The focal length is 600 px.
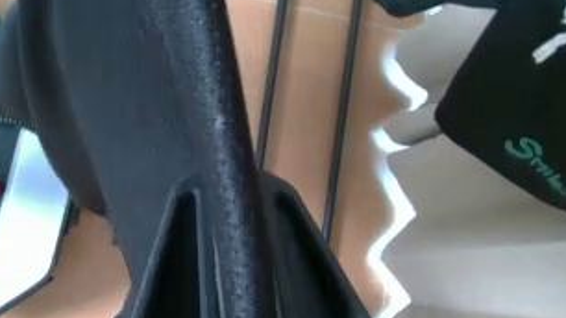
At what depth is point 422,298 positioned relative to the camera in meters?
1.151

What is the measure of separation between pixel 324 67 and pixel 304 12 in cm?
12.5

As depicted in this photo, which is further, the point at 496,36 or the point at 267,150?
the point at 267,150

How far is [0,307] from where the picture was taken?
859 mm

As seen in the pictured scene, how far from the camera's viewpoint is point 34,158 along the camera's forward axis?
90.1 centimetres

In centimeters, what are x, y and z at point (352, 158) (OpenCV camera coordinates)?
(13.9, 0.1, 129.7)

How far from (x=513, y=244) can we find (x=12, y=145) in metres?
0.757

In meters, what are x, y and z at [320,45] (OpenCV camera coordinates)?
(0.073, -0.236, 1.317)

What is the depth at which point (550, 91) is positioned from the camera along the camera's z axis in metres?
0.560

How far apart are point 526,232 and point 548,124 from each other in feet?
1.046

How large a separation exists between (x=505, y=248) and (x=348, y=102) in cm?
50.6

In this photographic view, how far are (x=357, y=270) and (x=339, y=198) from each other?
15.3cm

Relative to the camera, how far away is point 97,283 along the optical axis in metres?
1.149

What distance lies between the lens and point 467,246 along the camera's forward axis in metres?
0.996

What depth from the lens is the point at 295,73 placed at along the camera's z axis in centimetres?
129.7

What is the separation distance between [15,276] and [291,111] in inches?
25.86

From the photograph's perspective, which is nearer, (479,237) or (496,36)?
(496,36)

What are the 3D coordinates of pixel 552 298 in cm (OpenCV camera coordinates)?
(34.2, 18.2, 81.9)

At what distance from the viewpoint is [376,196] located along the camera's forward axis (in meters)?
1.297

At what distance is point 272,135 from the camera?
4.164ft
